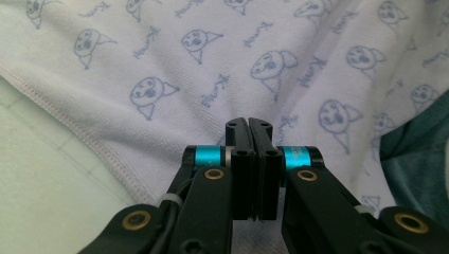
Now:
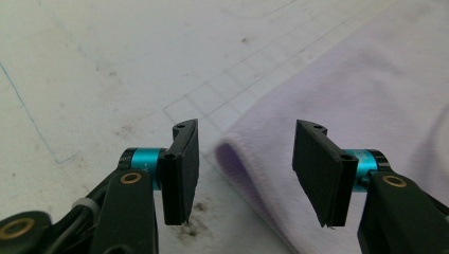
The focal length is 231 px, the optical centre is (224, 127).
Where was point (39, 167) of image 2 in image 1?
out of view
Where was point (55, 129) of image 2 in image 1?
out of view
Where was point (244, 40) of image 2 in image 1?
out of view
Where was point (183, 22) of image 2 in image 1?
out of view
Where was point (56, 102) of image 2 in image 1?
out of view
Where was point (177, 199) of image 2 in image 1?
on the gripper
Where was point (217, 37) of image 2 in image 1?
out of view
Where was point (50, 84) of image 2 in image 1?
out of view
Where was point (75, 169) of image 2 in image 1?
out of view
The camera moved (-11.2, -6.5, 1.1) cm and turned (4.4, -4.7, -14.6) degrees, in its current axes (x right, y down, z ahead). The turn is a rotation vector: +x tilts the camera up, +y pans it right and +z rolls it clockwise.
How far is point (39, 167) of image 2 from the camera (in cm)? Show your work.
Match in image 1: out of view, so can't triangulate
Depth ≈ 13.4 cm
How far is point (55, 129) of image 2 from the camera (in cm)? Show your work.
Match in image 1: out of view, so can't triangulate
Depth ≈ 14.8 cm
